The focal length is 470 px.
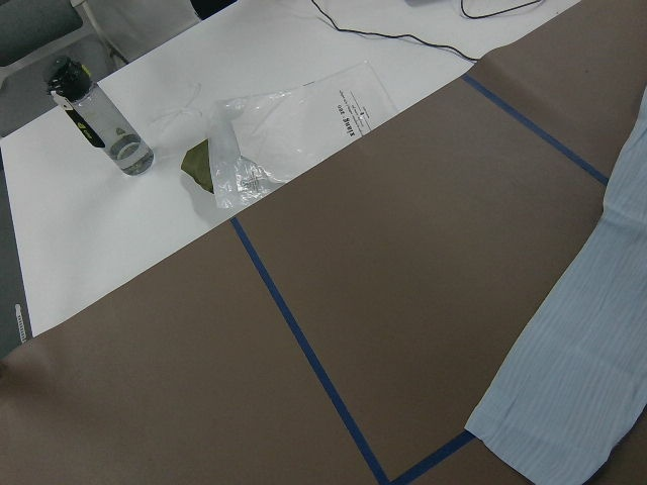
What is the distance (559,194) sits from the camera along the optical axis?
56.1 cm

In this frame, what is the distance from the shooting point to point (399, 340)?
0.52 meters

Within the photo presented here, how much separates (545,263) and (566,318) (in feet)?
0.22

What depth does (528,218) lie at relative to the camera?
21.85 inches

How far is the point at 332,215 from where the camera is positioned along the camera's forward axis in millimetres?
628

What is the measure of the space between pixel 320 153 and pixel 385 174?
21.0 centimetres

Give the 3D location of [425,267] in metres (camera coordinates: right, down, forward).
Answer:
(0.119, 0.026, 0.556)

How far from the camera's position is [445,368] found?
492mm

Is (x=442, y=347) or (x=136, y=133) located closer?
(x=442, y=347)

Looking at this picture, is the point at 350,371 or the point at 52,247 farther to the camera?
the point at 52,247

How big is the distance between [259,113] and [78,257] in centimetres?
42.3

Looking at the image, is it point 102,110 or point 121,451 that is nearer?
point 121,451

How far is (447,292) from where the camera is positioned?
21.01 inches

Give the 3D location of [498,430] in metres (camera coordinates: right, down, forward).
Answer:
(0.167, 0.178, 0.450)

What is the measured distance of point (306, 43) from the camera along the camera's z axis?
1.00 meters

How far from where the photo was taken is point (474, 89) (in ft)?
2.23

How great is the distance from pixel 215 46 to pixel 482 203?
2.563 feet
